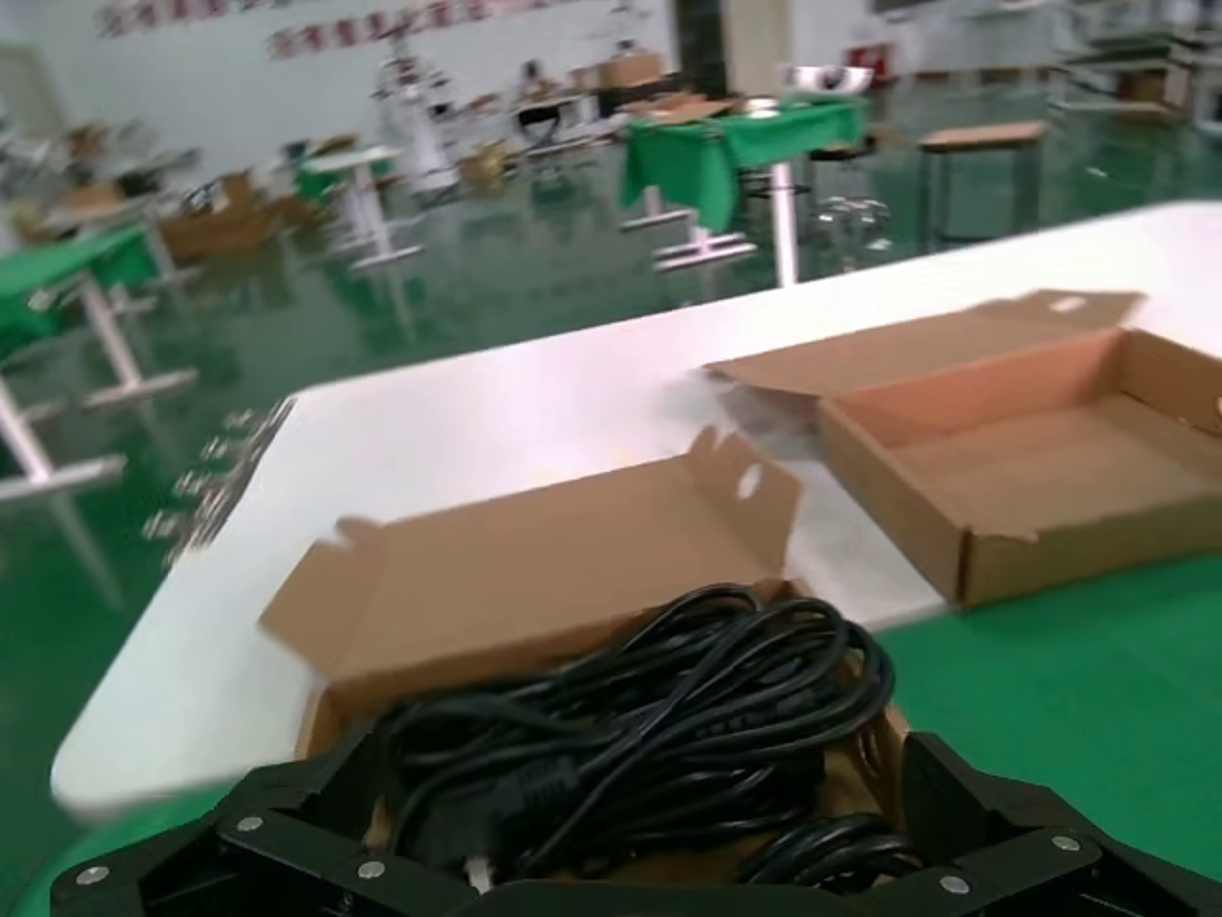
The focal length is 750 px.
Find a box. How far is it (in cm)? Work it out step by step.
Position in the image: (638, 67)
Edge pixels: (600, 76), (662, 63)
Apparent size = √((662 - 600)² + (76 - 63)²) = 63 px
Physical size ≈ 38.3 cm
Depth = focal length × physical size / apparent size = 750 × 38.3 / 63 = 456.0 cm
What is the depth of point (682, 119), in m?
3.050
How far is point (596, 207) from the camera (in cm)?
573.5
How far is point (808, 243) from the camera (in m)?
4.032
